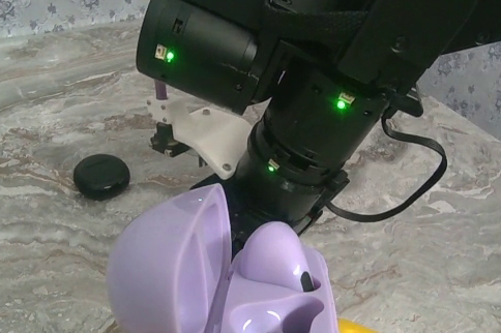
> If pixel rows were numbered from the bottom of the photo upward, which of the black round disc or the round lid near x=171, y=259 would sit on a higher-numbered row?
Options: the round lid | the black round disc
the black round disc
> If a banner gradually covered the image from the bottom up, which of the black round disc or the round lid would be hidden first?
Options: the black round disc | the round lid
the round lid
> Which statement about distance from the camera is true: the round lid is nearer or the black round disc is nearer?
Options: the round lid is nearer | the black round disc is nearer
the round lid is nearer
